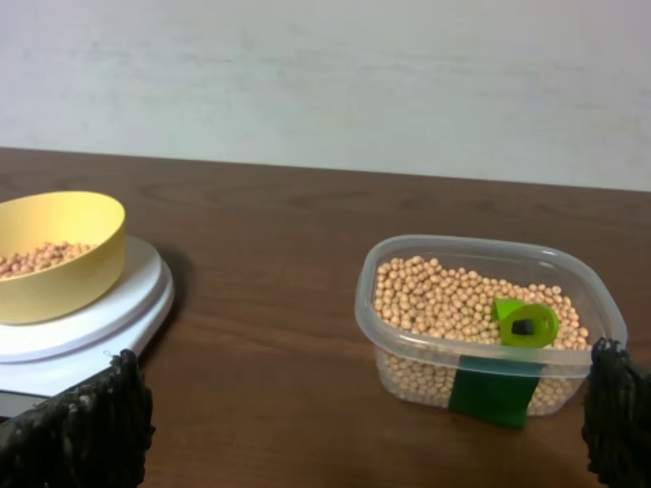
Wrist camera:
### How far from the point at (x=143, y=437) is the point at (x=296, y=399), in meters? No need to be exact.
Approx. 0.21 m.

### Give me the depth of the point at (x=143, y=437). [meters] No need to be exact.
Approx. 0.10 m.

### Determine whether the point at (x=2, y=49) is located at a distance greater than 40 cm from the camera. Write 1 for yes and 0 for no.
1

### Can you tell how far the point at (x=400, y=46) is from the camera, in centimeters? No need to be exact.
Approx. 51 cm.

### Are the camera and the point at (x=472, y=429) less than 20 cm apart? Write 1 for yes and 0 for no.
0

